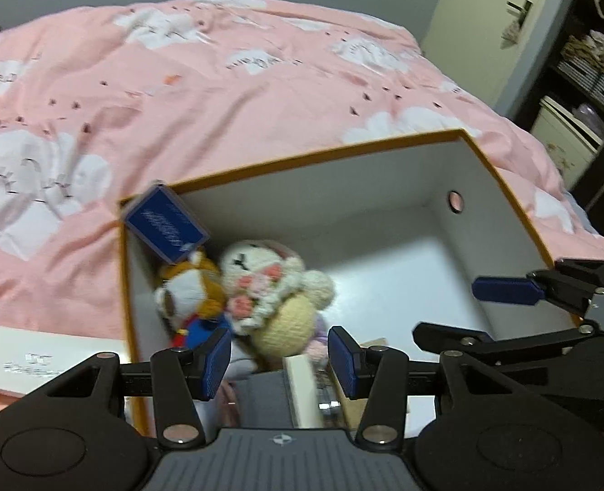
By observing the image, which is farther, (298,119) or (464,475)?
(298,119)

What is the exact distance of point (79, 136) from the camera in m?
0.325

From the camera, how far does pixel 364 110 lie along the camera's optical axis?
17.91 inches

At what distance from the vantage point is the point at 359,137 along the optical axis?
1.410ft

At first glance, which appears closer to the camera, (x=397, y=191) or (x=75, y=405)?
(x=75, y=405)

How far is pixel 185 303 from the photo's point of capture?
0.236 meters

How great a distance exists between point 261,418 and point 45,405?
0.501 feet

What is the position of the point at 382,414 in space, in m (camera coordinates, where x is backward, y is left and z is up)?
(-0.066, -0.018, -0.036)

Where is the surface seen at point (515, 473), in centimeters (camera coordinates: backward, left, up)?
(-4.2, -4.0, -4.0)

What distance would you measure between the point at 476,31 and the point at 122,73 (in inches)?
88.71

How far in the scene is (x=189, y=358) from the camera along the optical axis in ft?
0.340

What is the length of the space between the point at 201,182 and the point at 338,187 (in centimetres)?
11.6

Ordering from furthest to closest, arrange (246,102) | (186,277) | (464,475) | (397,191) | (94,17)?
(94,17), (246,102), (397,191), (186,277), (464,475)

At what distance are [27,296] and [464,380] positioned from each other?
32.1cm

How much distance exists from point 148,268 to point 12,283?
14.9 centimetres

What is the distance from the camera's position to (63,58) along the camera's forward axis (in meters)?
0.436

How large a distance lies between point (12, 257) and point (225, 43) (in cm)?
63.8

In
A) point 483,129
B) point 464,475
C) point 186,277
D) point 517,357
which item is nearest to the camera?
point 464,475

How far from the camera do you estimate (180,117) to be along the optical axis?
14.22 inches

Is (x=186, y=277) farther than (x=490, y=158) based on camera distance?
No

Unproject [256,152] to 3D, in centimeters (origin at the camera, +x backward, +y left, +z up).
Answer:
(-36.8, 5.0, 10.3)

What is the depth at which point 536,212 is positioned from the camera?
15.04 inches

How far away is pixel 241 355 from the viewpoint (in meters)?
0.232
